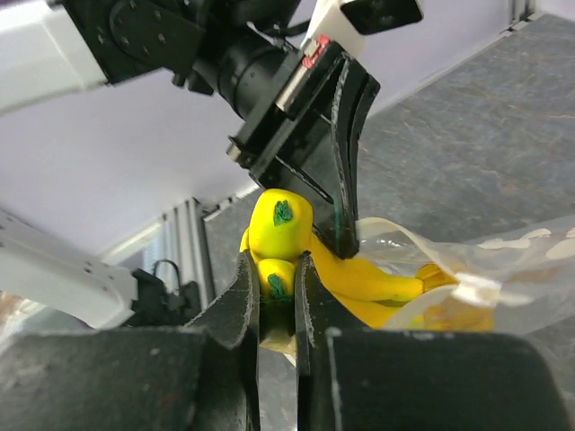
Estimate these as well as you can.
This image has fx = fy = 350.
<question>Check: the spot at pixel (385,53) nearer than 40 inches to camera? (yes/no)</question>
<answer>yes</answer>
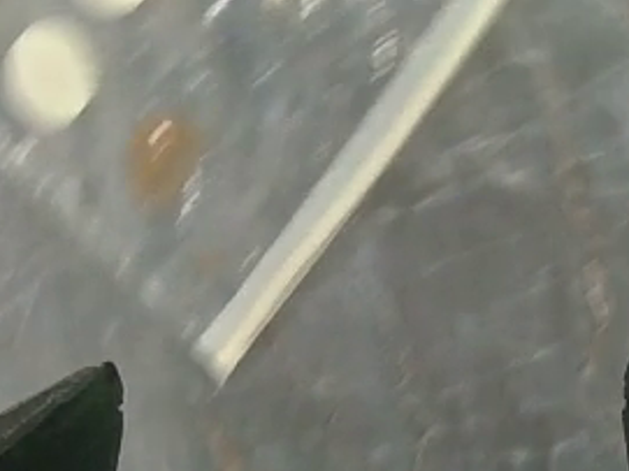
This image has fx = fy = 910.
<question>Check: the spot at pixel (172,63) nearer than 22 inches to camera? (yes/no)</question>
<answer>yes</answer>
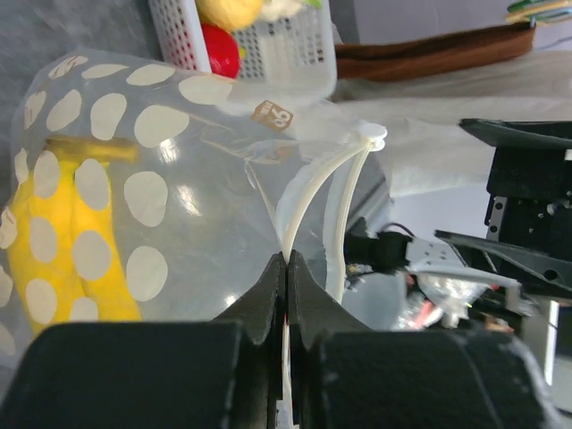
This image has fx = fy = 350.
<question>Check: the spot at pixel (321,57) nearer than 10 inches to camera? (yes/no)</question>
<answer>no</answer>
